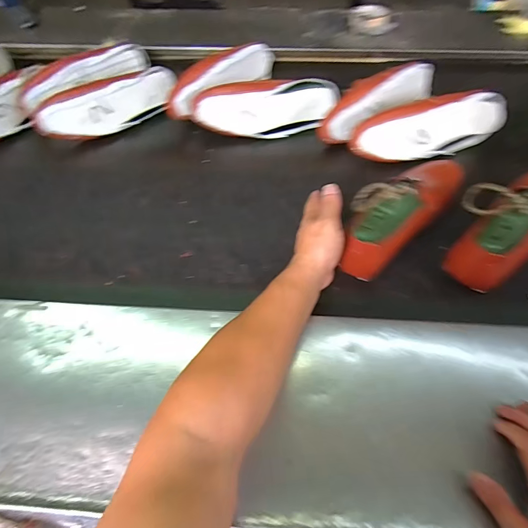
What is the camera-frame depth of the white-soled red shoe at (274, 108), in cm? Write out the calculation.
Edges: (192, 108), (337, 102)
Actual span across the view ≈ 28.2 cm
Span in the image = √((337 − 192)² + (108 − 102)²) = 145 px
Focal length ≈ 350 px
Depth = focal length × actual span ÷ span in the image = 350 × 28.2 ÷ 145 = 68.1 cm
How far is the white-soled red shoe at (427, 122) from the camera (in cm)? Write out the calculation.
Edges: (348, 143), (507, 115)
Actual span across the view ≈ 28.9 cm
Span in the image = √((507 − 348)² + (143 − 115)²) = 161 px
Depth = focal length × actual span ÷ span in the image = 350 × 28.9 ÷ 161 = 62.8 cm
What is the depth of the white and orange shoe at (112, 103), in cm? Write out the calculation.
Edges: (32, 122), (174, 85)
Actual span across the view ≈ 29.4 cm
Span in the image = √((174 − 32)² + (122 − 85)²) = 147 px
Depth = focal length × actual span ÷ span in the image = 350 × 29.4 ÷ 147 = 70.0 cm
